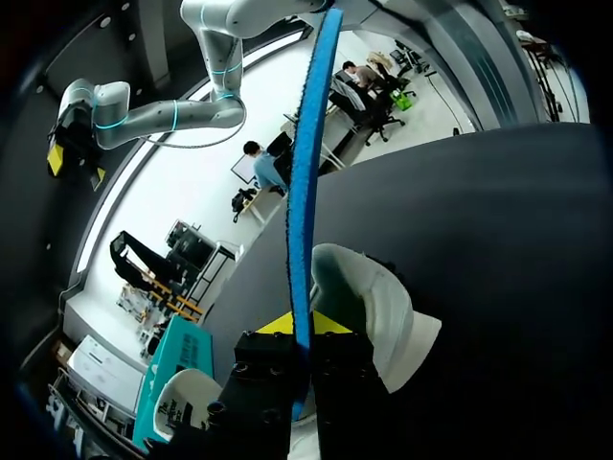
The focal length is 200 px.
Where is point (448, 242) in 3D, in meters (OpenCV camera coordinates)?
(0.150, 0.008, 0.173)

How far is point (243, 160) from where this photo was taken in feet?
9.14

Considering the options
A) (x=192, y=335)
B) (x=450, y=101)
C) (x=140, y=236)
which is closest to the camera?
(x=192, y=335)

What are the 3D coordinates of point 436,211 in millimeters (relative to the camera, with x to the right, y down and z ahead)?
(161, -29, 210)

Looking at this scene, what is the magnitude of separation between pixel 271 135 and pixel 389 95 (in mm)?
2069

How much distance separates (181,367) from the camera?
315mm

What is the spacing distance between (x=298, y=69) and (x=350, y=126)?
1629mm

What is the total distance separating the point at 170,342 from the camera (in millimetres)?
369

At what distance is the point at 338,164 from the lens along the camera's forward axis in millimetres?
2979

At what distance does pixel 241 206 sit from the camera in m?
2.67

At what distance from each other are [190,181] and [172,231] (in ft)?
2.60

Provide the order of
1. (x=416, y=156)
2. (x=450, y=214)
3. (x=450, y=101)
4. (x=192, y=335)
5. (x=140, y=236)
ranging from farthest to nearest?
(x=140, y=236) > (x=450, y=101) > (x=192, y=335) > (x=416, y=156) > (x=450, y=214)

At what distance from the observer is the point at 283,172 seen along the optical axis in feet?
6.33

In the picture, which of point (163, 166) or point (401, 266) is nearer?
point (401, 266)

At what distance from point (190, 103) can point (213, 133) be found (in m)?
2.72

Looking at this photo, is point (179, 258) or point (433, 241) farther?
point (179, 258)

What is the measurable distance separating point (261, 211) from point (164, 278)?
1.47 m

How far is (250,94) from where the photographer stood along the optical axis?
9.109ft

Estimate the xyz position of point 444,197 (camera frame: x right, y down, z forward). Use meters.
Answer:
(0.176, -0.047, 0.208)

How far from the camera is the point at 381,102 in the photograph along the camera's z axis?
2.19 m

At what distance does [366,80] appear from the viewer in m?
2.58

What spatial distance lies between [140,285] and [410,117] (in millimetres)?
4008

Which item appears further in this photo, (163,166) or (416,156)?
(163,166)
